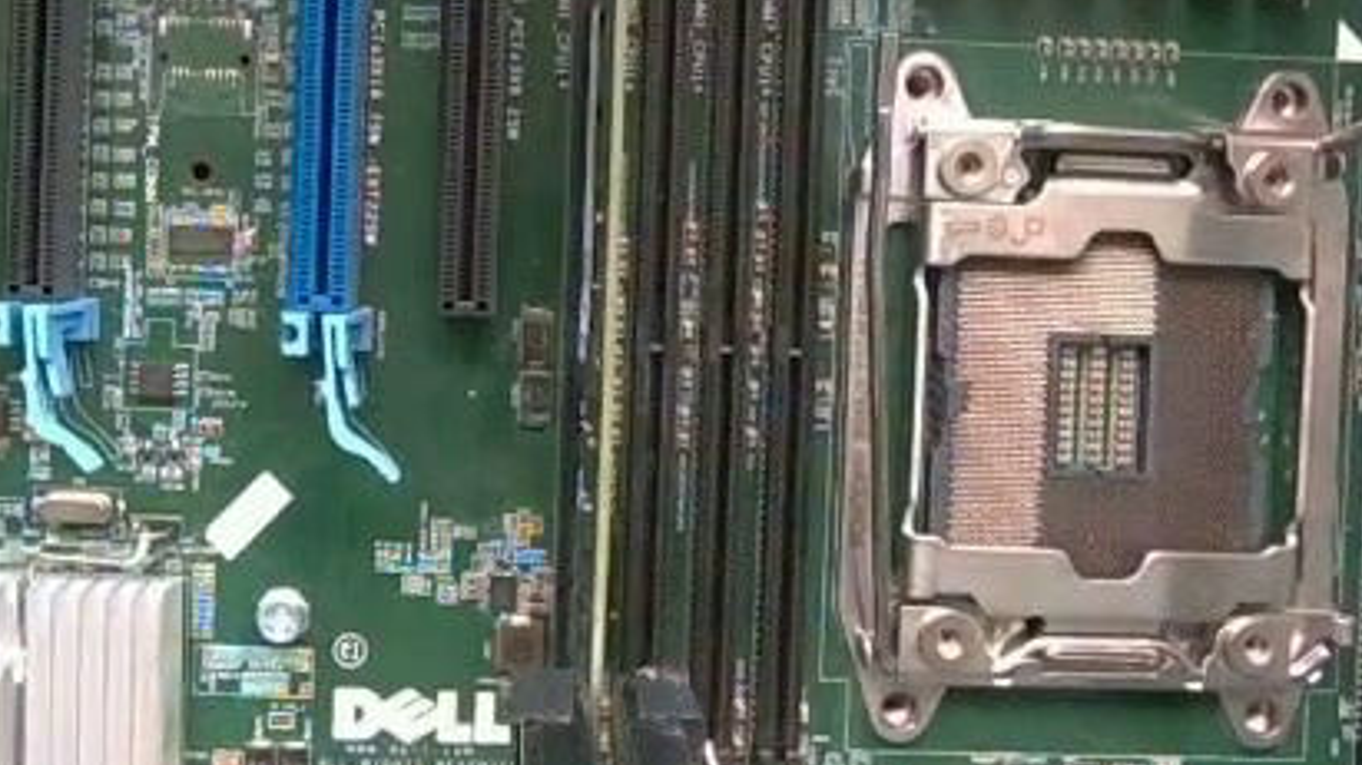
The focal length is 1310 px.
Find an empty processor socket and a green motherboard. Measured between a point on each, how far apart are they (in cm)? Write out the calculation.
Empty processor socket: pixel (1111, 395), depth ≈ 19.4 cm
Green motherboard: pixel (243, 24), depth ≈ 19.3 cm
Gap in the image plane ≈ 14.1 cm
Depth gap = 19.4 − 19.3 = 0.1 cm
Total distance = √(gap in the image plane² + depth gap²) = √(14.1² + 0.1²) = 14.1 cm
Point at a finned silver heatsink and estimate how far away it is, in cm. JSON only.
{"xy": [14, 707], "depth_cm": 18.5}
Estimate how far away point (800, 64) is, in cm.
19.2
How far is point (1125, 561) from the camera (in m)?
0.194
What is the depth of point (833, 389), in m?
0.194
